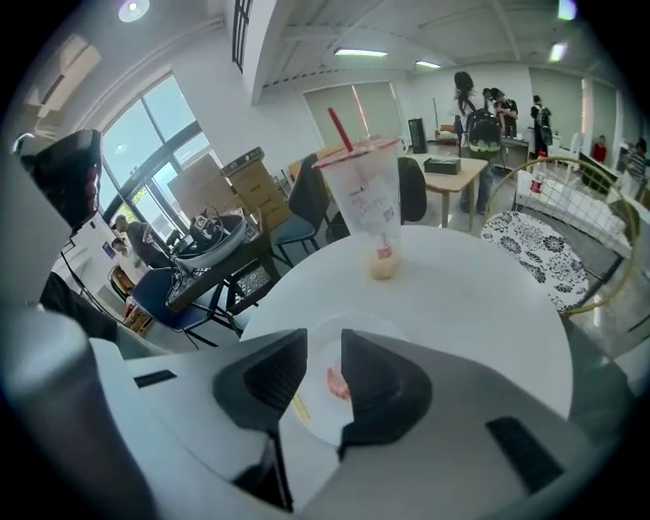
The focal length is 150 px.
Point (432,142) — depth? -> 386.0 cm
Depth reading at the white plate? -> 17.4 cm
